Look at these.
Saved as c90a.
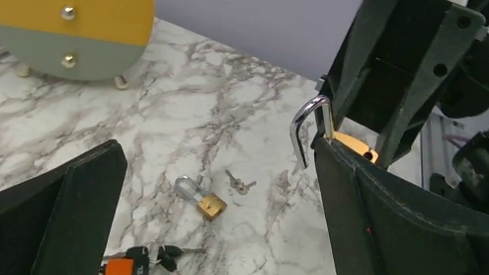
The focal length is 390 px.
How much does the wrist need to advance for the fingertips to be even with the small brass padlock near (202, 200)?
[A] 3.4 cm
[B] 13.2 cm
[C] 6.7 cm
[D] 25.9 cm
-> B
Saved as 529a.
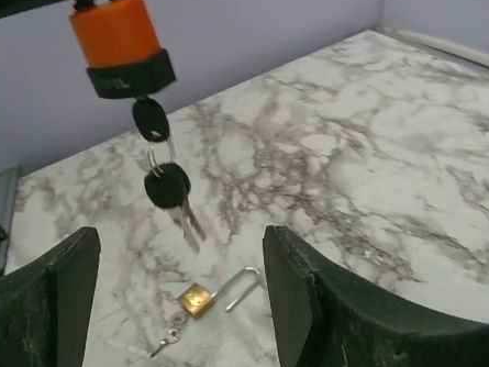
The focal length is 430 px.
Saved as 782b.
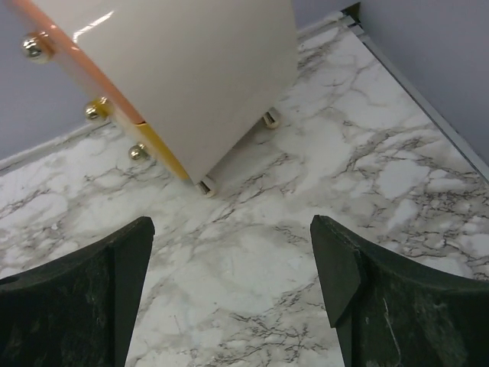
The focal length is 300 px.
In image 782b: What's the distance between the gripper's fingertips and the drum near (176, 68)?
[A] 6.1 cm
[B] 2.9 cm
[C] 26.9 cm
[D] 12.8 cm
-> D
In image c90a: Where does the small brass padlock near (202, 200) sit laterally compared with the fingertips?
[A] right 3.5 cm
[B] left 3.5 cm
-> B
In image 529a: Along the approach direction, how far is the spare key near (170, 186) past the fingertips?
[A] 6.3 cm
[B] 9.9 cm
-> A
